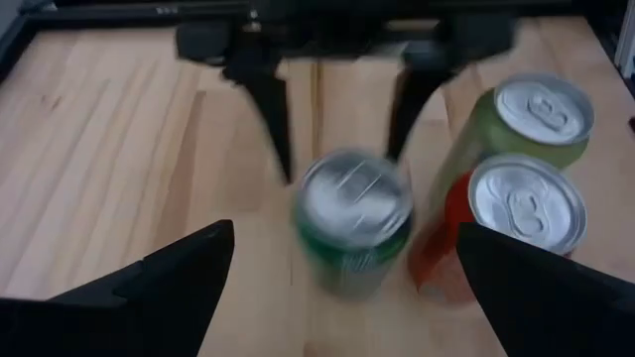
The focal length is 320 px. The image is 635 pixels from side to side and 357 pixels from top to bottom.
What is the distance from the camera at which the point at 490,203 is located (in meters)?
0.157

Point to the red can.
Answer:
(496, 228)

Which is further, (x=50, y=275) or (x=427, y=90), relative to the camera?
(x=50, y=275)

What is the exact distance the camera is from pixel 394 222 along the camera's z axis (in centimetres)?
14.6

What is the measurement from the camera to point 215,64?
0.597ft

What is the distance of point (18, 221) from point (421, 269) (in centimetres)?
36.5

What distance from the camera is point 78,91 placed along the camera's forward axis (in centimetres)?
38.1

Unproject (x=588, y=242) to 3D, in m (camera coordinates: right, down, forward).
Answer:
(0.225, 0.051, 0.266)

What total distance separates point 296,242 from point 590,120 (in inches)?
8.60

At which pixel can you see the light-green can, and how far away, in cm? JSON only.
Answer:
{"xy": [526, 119], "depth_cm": 18.4}

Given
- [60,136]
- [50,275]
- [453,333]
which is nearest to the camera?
[453,333]

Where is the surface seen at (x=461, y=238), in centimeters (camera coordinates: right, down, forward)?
(4.7, 1.9, 10.5)

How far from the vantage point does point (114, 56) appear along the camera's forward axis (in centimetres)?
40.9

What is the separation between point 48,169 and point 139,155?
95mm

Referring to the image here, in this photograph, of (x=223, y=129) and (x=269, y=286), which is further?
(x=223, y=129)

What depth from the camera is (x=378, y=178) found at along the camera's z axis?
0.160 metres

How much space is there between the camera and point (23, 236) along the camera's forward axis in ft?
0.960

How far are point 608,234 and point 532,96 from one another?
16.8cm

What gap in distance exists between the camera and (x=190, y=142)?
0.336m
